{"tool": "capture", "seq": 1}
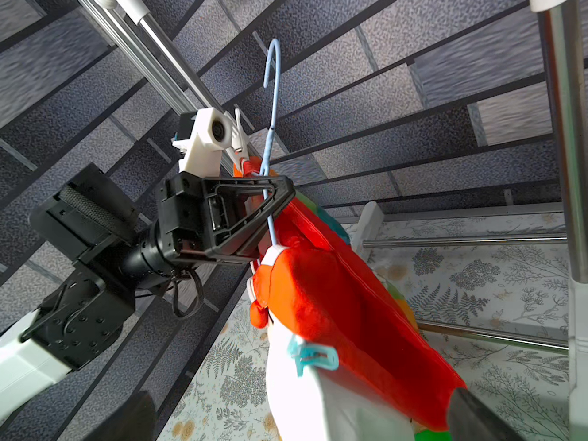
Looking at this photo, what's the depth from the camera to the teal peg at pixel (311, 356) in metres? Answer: ~0.210m.
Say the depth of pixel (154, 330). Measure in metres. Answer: ~0.749m.
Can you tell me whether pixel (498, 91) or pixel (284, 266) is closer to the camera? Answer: Pixel (284, 266).
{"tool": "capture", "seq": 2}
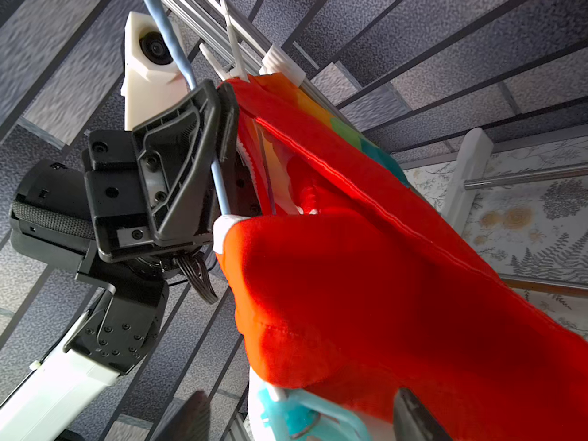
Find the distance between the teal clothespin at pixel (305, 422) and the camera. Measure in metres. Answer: ~0.113m.
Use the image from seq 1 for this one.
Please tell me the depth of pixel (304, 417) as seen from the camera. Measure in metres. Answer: ~0.199m.
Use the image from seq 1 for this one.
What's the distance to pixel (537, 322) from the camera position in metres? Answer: ~0.401m.
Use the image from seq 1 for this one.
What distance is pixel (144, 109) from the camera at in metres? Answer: ~0.761m.
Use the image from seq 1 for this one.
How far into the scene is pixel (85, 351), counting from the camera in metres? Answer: ~0.277m.
